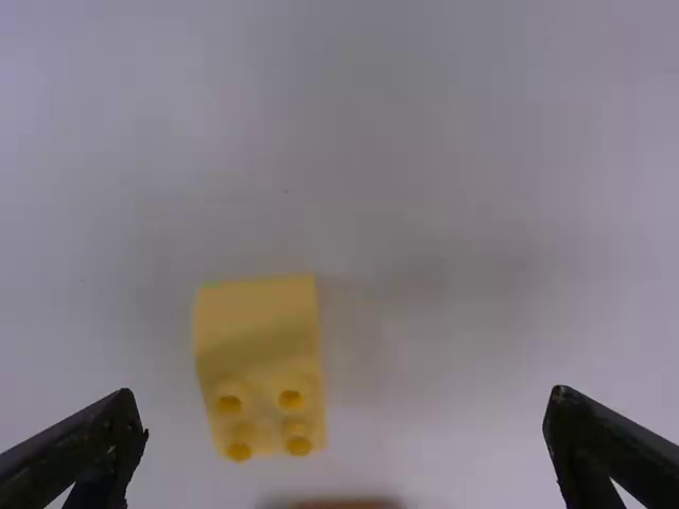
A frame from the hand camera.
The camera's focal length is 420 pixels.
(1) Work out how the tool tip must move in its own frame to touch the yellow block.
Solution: 0.8 inches left, 0.3 inches up and 0.3 inches forward to get there.
